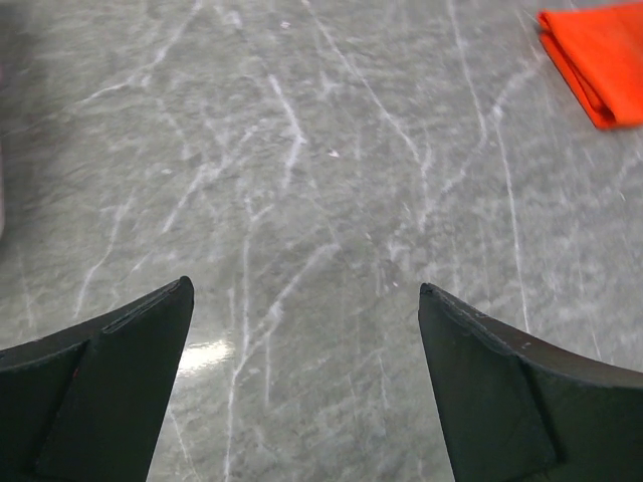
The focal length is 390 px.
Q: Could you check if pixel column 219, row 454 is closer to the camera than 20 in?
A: Yes.
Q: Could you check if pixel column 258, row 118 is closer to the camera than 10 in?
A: No.
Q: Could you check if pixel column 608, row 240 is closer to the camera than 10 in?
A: No.
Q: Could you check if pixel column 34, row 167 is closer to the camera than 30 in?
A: Yes.
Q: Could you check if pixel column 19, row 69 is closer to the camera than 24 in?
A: Yes.
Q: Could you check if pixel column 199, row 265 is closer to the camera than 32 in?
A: Yes.
